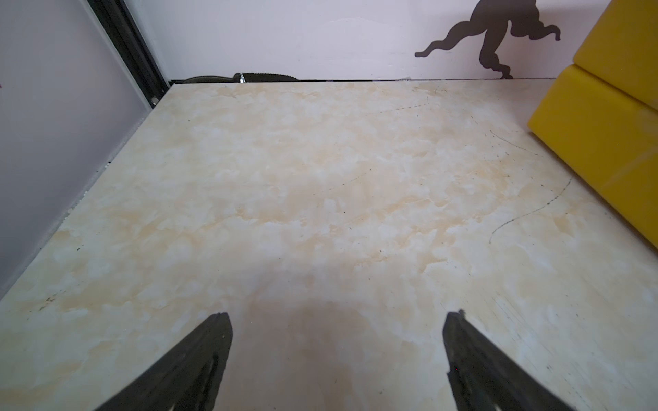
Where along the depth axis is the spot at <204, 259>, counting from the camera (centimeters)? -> Around 18.6 centimeters
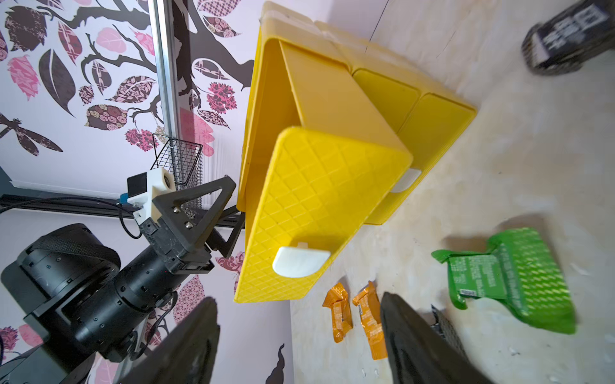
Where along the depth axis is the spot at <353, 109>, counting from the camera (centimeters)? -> Around 12.1 centimeters
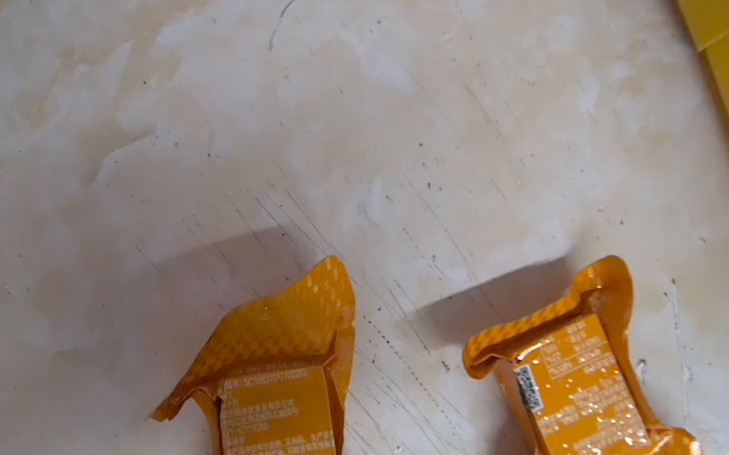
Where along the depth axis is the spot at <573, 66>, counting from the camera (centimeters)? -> Around 19.0 centimeters
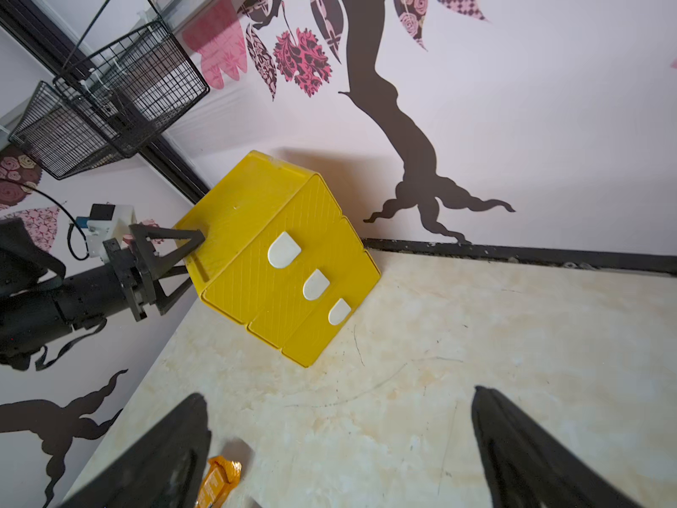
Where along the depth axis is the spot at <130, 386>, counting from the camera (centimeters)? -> Around 69.3 centimeters
